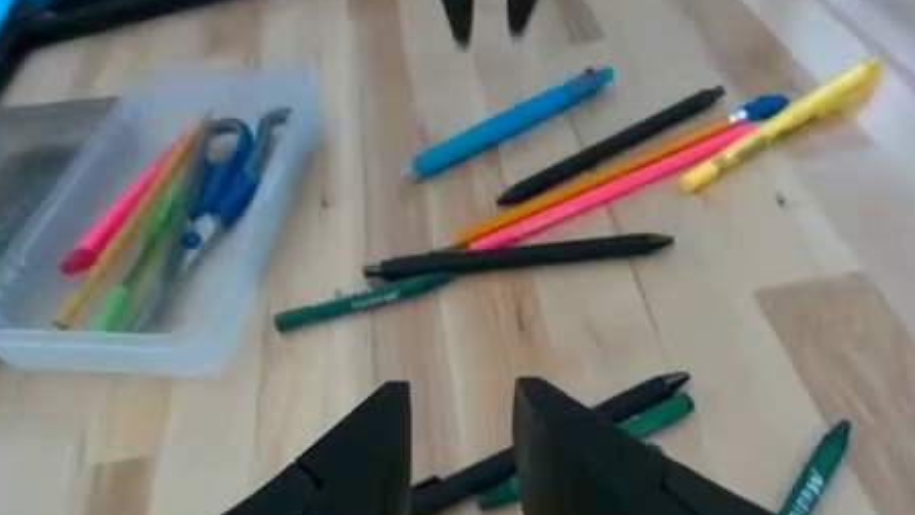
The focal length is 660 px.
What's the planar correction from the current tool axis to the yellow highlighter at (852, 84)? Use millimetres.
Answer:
Right: 220 mm / up: 43 mm
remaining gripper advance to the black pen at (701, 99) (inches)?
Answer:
10.9 in
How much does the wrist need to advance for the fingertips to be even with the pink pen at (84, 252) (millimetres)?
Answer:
257 mm
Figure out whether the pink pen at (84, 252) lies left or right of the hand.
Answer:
Left
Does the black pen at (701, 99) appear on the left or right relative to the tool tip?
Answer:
Right
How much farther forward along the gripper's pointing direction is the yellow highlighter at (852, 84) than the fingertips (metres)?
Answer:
0.259 m
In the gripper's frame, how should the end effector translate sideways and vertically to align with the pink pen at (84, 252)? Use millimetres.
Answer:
Left: 190 mm / down: 47 mm
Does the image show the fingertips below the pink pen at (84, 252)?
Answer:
Yes
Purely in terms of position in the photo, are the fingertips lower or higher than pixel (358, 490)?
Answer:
Higher
